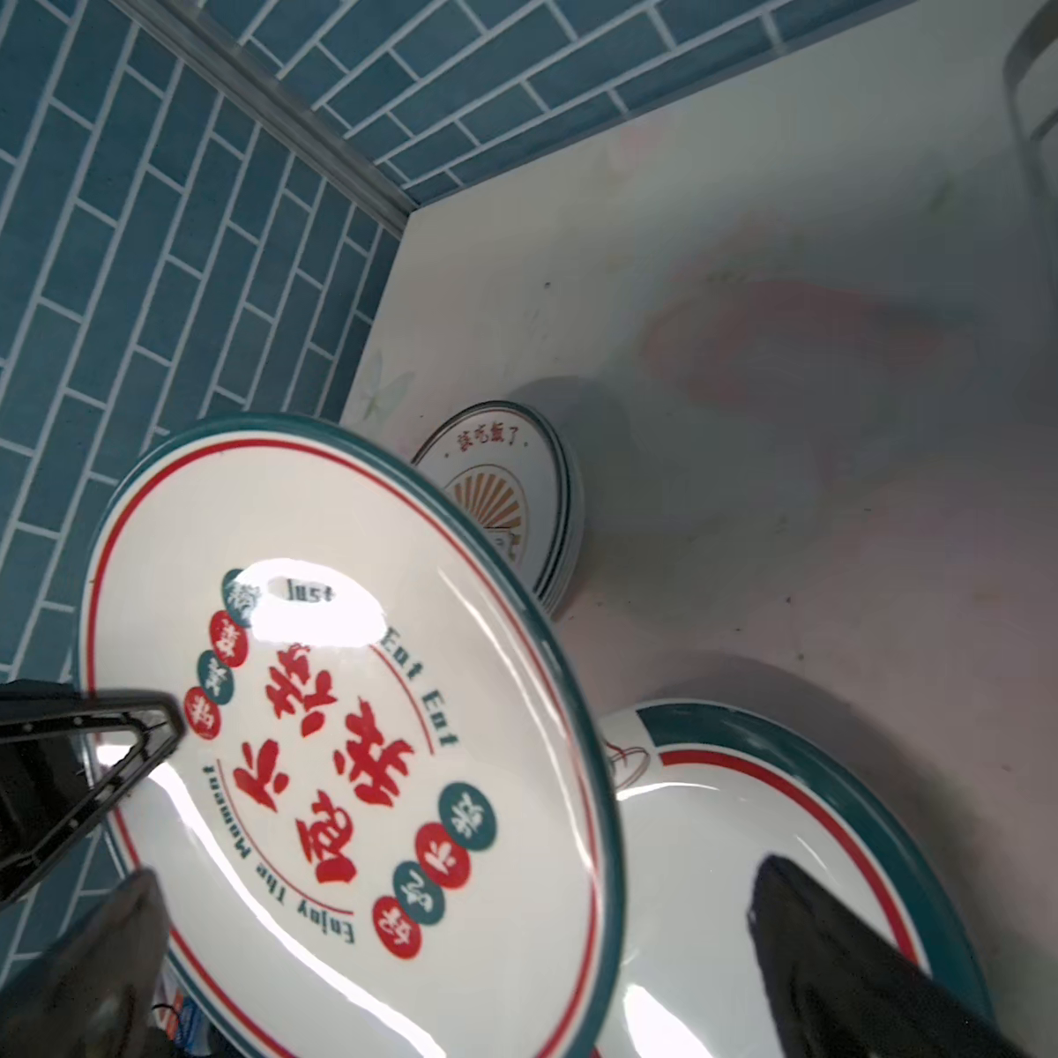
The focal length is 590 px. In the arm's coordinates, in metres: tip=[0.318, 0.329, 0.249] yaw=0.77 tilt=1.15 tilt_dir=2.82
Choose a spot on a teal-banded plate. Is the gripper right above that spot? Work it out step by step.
Teal-banded plate: at (735, 825)
Where the gripper would land: (596, 891)
Gap right in the image ≈ -0.043 m, after correcting for the viewing angle (in raw pixels, the point is right of the landing spot)
Gap up in the image ≈ 0.023 m
Image right, in the arm's axes = (cos(yaw), sin(yaw)) = (cos(0.77), sin(0.77)) = (0.718, 0.696)
Image up, in the arm's axes = (-sin(yaw), cos(yaw)) = (-0.696, 0.718)
Move = gap right × image right + gap up × image up = -0.043 × (0.718, 0.696) + 0.023 × (-0.696, 0.718) = (-0.047, -0.013) m
New position = tip + move = (0.318, 0.329) + (-0.047, -0.013) = (0.271, 0.316) m
Length of the move = √((-0.047)² + (-0.013)²) = 0.049 m
Lined up (within 0.02 m)? 0.049 ≥ 0.02, so no
